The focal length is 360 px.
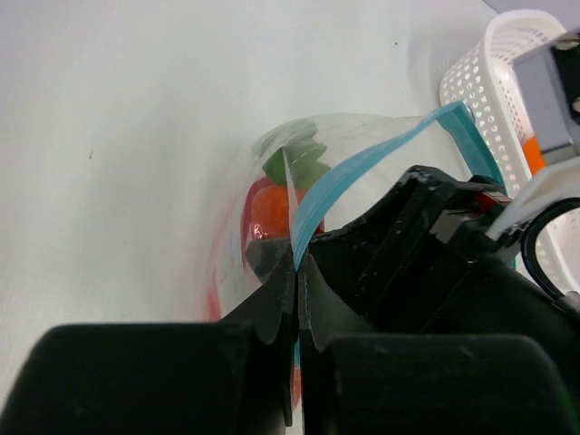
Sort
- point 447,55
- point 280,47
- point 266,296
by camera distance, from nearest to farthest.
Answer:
point 266,296 → point 280,47 → point 447,55

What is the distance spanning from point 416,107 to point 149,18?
12.09 inches

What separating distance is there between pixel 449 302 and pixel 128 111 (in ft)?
0.850

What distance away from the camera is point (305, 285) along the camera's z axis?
4.20 inches

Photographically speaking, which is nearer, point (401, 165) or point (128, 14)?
point (128, 14)

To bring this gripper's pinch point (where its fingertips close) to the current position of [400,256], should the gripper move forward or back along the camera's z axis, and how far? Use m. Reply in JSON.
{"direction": "back", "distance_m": 0.023}

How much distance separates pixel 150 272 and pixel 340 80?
27.2 cm

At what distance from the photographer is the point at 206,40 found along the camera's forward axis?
312 mm

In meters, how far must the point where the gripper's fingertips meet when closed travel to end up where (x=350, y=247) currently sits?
0.024

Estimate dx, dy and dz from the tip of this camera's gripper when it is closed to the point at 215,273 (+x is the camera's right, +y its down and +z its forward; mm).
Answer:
(-64, 25, 133)

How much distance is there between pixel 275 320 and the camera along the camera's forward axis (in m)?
0.080

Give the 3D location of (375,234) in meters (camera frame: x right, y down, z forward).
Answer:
(0.032, 0.006, 0.142)

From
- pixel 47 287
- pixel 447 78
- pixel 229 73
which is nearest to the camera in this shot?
pixel 47 287

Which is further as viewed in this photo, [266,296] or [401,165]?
[401,165]

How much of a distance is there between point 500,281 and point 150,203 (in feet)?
0.766

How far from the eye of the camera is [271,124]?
1.082 ft

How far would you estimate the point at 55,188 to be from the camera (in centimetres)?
23.9

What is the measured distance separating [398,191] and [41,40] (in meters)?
0.276

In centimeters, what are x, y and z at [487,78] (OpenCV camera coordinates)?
(20.7, -15.1, 37.8)

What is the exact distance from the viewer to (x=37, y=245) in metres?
0.229

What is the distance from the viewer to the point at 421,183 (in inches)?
4.72

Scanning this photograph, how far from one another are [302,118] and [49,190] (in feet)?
0.722

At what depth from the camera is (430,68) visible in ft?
1.506

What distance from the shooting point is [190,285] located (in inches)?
10.71

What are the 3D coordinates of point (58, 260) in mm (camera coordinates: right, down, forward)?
(-157, 28, 234)

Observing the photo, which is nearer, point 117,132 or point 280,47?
point 117,132

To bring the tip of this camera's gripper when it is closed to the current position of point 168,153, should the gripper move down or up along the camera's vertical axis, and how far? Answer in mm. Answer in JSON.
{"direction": "up", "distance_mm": 70}
